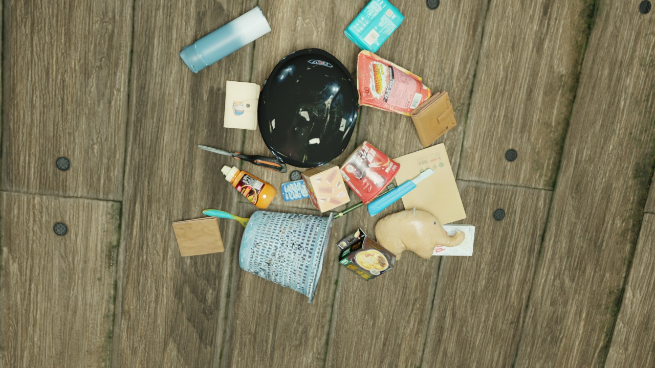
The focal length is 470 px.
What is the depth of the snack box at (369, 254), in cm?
122.4
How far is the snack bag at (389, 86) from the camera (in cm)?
112.4
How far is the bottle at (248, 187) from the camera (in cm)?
118.3
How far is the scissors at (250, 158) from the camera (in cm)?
117.6
